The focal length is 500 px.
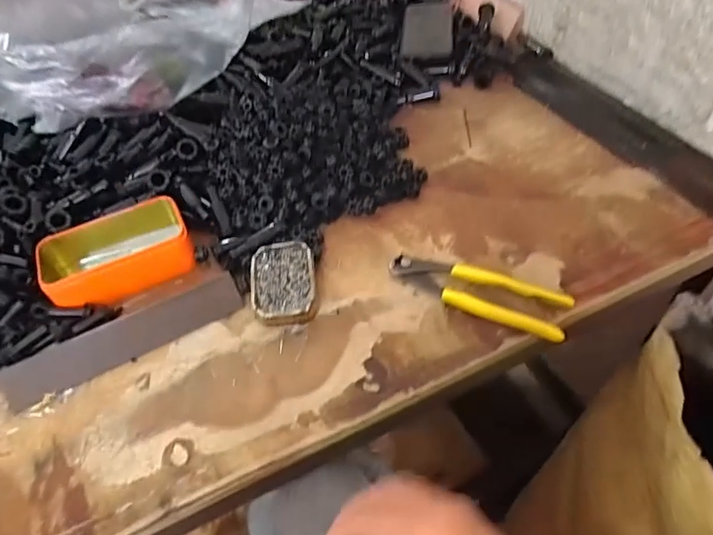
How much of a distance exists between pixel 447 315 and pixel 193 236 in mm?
277

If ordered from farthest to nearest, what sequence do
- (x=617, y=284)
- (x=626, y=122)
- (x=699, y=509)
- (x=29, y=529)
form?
(x=626, y=122)
(x=617, y=284)
(x=699, y=509)
(x=29, y=529)

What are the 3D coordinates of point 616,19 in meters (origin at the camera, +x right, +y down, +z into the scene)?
(0.309, -0.296, 0.608)

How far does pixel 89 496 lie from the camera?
375 millimetres

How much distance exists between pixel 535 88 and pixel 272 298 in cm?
46.3

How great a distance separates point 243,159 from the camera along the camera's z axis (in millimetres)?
564

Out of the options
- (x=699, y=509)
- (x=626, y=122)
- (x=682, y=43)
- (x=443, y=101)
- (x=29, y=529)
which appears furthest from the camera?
(x=443, y=101)

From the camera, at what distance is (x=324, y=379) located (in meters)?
0.43

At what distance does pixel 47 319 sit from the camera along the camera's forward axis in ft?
1.52

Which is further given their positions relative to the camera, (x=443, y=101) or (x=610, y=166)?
(x=443, y=101)

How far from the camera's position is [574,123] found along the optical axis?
62.7 cm

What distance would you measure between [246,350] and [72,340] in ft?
0.53

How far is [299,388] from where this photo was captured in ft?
1.40

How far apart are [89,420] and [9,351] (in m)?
0.11

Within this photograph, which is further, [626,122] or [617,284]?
[626,122]

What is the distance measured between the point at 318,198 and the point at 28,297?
0.30m

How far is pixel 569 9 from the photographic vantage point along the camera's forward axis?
0.66 meters

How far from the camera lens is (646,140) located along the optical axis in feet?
1.91

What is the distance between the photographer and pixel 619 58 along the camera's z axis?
0.62 m

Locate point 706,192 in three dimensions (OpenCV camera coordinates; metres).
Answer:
(0.361, -0.078, 0.530)

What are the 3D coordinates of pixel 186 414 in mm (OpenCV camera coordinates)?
(-145, 125, 418)

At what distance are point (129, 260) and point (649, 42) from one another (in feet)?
2.03

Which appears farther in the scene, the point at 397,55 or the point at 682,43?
the point at 397,55
